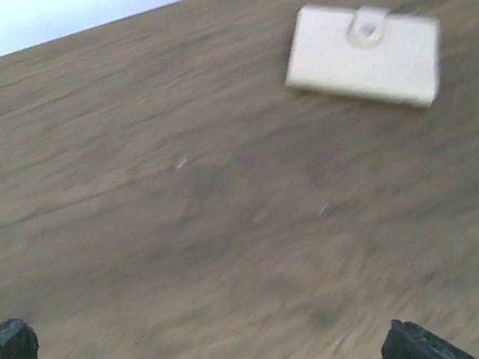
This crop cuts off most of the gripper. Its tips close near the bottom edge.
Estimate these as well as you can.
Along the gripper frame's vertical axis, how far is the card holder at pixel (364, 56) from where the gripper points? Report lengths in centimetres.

Up 3.1 centimetres.

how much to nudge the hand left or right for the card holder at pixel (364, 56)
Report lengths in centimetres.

Right 11.6 centimetres.

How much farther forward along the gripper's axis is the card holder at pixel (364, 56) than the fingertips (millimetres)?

About 264 millimetres.

